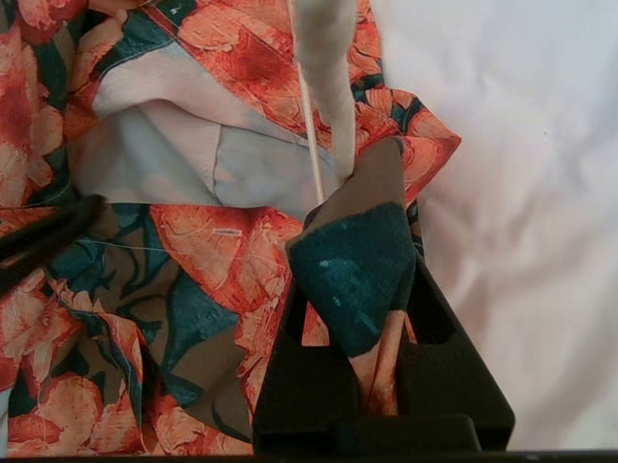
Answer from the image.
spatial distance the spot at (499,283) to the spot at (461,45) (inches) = 5
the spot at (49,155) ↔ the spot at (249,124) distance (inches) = 5
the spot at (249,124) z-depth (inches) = 9
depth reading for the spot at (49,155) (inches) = 10
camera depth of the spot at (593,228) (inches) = 7
